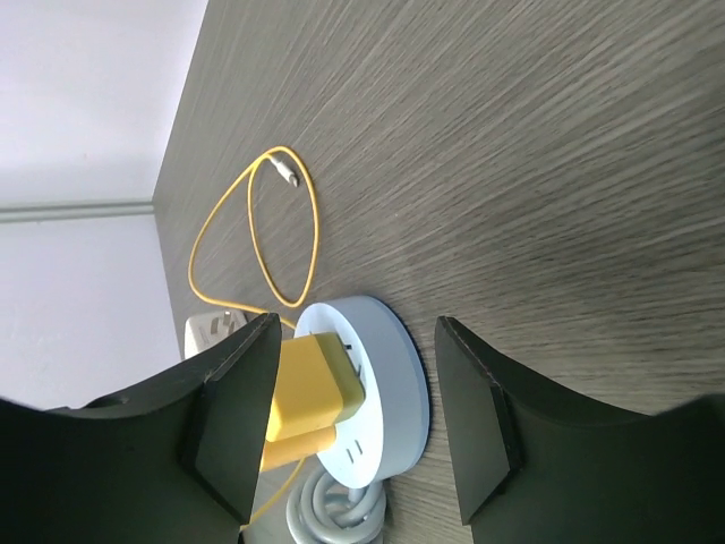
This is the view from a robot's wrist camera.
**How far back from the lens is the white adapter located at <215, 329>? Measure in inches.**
Approx. 16.5 inches

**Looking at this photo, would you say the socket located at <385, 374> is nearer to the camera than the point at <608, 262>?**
No

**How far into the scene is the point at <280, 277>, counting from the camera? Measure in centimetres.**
Approx. 36.1 centimetres

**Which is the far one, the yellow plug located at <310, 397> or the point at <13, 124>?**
The point at <13, 124>

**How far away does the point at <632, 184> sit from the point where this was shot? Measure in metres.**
Approx. 0.126 metres

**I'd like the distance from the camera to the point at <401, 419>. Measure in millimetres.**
Approx. 206 millimetres

